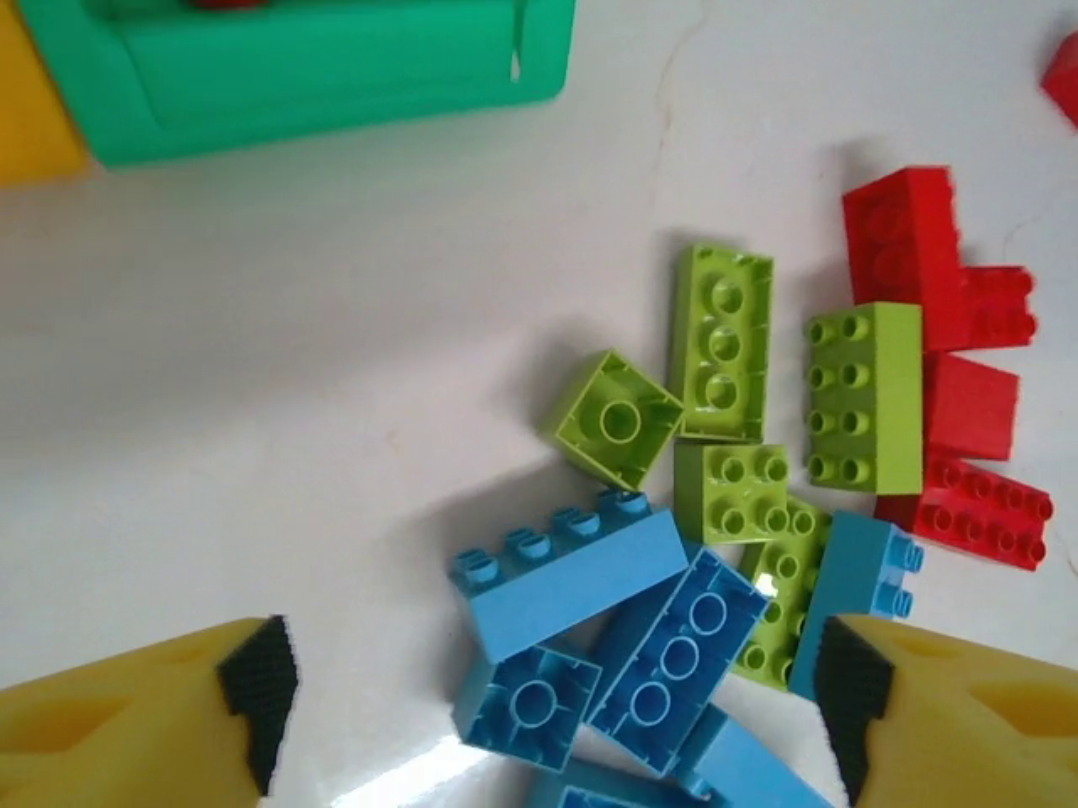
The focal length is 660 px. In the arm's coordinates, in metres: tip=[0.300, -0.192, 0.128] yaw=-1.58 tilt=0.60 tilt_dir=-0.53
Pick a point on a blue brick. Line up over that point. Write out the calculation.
Blue brick: at (573, 581)
Spot straight below the gripper: (429, 543)
Offset right in the picture ≈ 0.034 m
Offset up in the picture ≈ -0.008 m
Picture right, in the arm's axes = (cos(yaw), sin(yaw)) = (cos(-1.58), sin(-1.58)) = (-0.009, -1.000)
Picture up, in the arm's axes = (-sin(yaw), cos(yaw)) = (1.000, -0.009)
Move = offset right × picture right + offset up × picture up = 0.034 × (-0.009, -1.000) + (-0.008) × (1.000, -0.009) = (-0.008, -0.034) m
Target = tip + move = (0.300, -0.192) + (-0.008, -0.034) = (0.292, -0.226) m
Distance to move = √((-0.008)² + (-0.034)²) = 0.035 m
Already lined up (within 0.02 m)? 0.035 ≥ 0.02, so no
